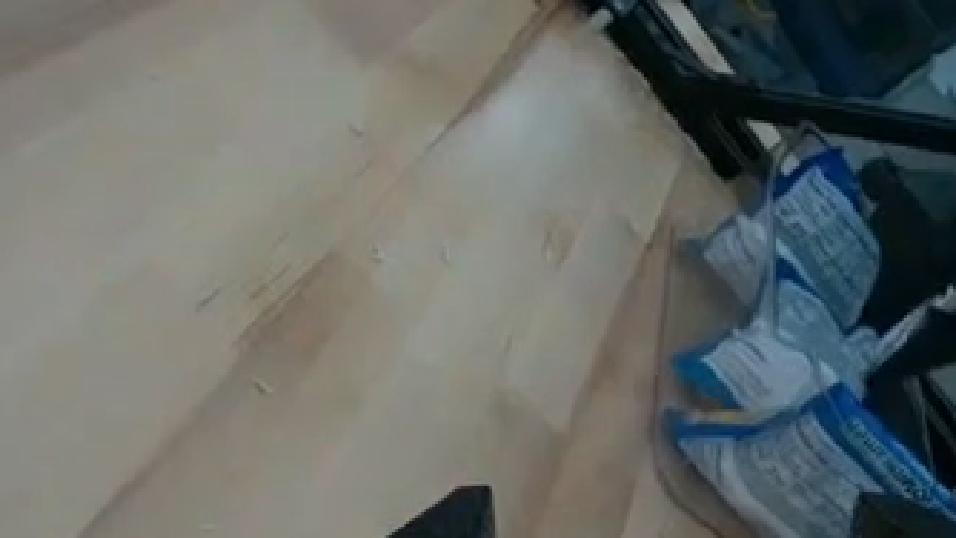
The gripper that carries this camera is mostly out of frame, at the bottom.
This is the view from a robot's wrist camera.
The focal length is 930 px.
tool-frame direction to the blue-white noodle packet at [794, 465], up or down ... down
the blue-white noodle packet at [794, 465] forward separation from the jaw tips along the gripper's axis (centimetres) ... 33
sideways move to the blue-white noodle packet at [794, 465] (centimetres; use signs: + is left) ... -9
